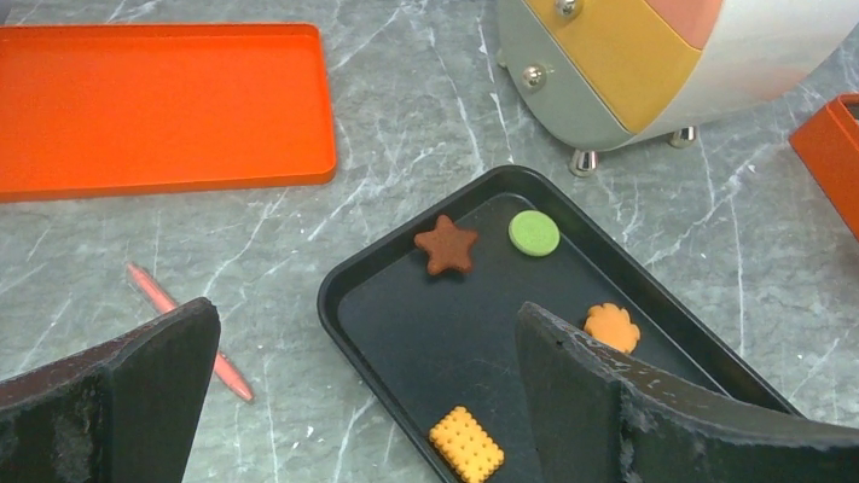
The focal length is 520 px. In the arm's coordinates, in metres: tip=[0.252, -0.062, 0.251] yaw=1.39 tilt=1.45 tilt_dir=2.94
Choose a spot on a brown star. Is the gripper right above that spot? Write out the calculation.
Brown star: at (448, 240)
Going straight down, the gripper lands at: (331, 459)
Offset right in the image ≈ 0.086 m
Offset up in the image ≈ 0.166 m
Image right, in the arm's axes = (cos(yaw), sin(yaw)) = (cos(1.39), sin(1.39)) = (0.180, 0.984)
Image up, in the arm's axes = (-sin(yaw), cos(yaw)) = (-0.984, 0.180)
Move = offset right × image right + offset up × image up = 0.086 × (0.180, 0.984) + 0.166 × (-0.984, 0.180) = (-0.148, 0.115) m
New position = tip + move = (0.252, -0.062) + (-0.148, 0.115) = (0.104, 0.053) m
Distance to move = √((-0.148)² + 0.115²) = 0.187 m
Lined up (within 0.02 m)? 0.187 ≥ 0.02, so no
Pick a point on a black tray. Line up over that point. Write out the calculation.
Black tray: at (419, 329)
Going straight down, the gripper lands at: (331, 459)
Offset right in the image ≈ 0.063 m
Offset up in the image ≈ 0.097 m
Image right, in the arm's axes = (cos(yaw), sin(yaw)) = (cos(1.39), sin(1.39)) = (0.180, 0.984)
Image up, in the arm's axes = (-sin(yaw), cos(yaw)) = (-0.984, 0.180)
Move = offset right × image right + offset up × image up = 0.063 × (0.180, 0.984) + 0.097 × (-0.984, 0.180) = (-0.084, 0.079) m
New position = tip + move = (0.252, -0.062) + (-0.084, 0.079) = (0.168, 0.017) m
Distance to move = √((-0.084)² + 0.079²) = 0.115 m
Already lined up (within 0.02 m)? 0.115 ≥ 0.02, so no
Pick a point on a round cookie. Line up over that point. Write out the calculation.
Round cookie: at (534, 232)
Going straight down, the gripper lands at: (331, 459)
Offset right in the image ≈ 0.164 m
Offset up in the image ≈ 0.188 m
Image right, in the arm's axes = (cos(yaw), sin(yaw)) = (cos(1.39), sin(1.39)) = (0.180, 0.984)
Image up, in the arm's axes = (-sin(yaw), cos(yaw)) = (-0.984, 0.180)
Move = offset right × image right + offset up × image up = 0.164 × (0.180, 0.984) + 0.188 × (-0.984, 0.180) = (-0.155, 0.195) m
New position = tip + move = (0.252, -0.062) + (-0.155, 0.195) = (0.097, 0.133) m
Distance to move = √((-0.155)² + 0.195²) = 0.249 m
Already lined up (within 0.02 m)? 0.249 ≥ 0.02, so no
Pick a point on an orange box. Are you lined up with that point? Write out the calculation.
Orange box: at (117, 110)
Going straight down, the gripper lands at: (331, 459)
Offset right in the image ≈ -0.217 m
Offset up in the image ≈ 0.297 m
Image right, in the arm's axes = (cos(yaw), sin(yaw)) = (cos(1.39), sin(1.39)) = (0.180, 0.984)
Image up, in the arm's axes = (-sin(yaw), cos(yaw)) = (-0.984, 0.180)
Move = offset right × image right + offset up × image up = -0.217 × (0.180, 0.984) + 0.297 × (-0.984, 0.180) = (-0.331, -0.160) m
New position = tip + move = (0.252, -0.062) + (-0.331, -0.160) = (-0.079, -0.222) m
Distance to move = √((-0.331)² + (-0.160)²) = 0.368 m
Lined up (within 0.02 m)? 0.368 ≥ 0.02, so no
